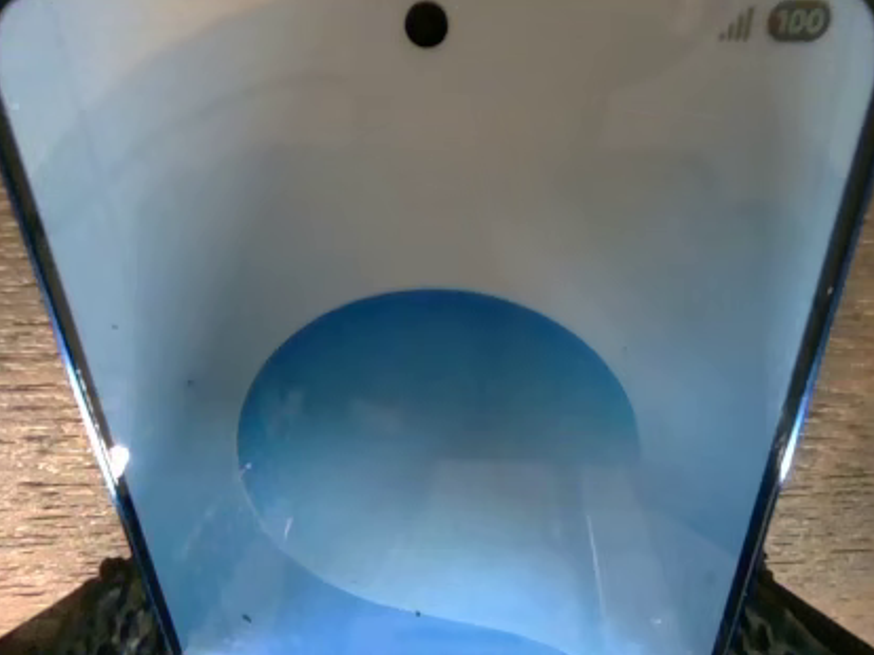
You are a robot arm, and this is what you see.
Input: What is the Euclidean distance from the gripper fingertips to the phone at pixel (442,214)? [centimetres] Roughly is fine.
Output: 6cm
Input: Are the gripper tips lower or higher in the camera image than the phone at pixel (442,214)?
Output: lower
